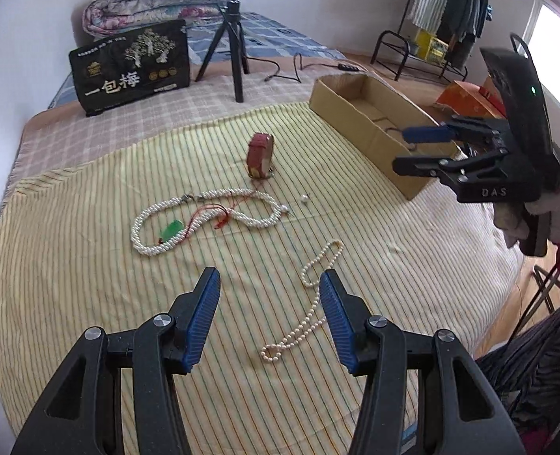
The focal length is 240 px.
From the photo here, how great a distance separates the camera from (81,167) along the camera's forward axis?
256mm

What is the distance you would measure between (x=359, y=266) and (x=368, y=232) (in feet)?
0.17

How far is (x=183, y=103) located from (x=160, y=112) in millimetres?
45

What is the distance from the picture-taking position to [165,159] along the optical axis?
0.29 m

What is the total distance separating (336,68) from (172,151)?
0.54 metres

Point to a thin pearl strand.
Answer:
[312,314]

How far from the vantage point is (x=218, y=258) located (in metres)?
0.24

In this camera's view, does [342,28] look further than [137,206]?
Yes

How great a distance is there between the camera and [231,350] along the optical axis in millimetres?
195

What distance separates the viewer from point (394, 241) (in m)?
0.28

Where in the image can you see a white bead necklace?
(204, 216)

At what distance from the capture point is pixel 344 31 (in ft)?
4.98

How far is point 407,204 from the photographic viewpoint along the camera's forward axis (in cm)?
32.2

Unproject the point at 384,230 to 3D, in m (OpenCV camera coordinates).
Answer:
(0.133, 0.005, 0.289)

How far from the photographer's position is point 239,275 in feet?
0.76

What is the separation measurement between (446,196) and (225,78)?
497 millimetres

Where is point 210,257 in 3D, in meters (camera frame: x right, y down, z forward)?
(-0.068, 0.030, 0.234)

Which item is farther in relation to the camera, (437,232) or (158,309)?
(437,232)

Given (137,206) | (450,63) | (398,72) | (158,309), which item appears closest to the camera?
(158,309)
